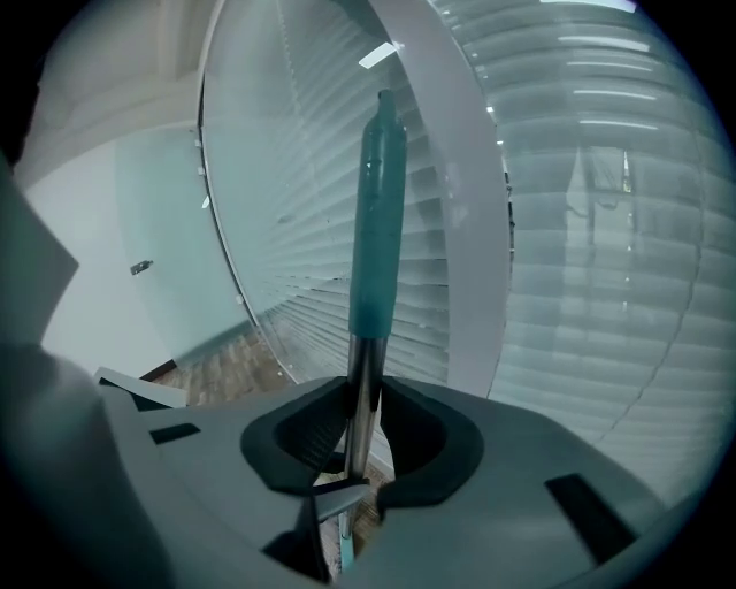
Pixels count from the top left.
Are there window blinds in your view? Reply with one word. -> Yes
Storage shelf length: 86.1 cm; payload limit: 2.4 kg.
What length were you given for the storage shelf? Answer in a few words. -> 86.1 cm
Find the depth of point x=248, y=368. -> 116.3 cm
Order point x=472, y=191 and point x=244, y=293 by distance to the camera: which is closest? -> Point x=472, y=191
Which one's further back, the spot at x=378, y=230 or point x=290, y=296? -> Point x=290, y=296
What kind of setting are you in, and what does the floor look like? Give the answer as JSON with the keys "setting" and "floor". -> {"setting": "indoor room", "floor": "brown wood-look"}
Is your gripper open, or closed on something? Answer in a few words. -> Closed on a handle
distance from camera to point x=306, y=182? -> 19.3 cm
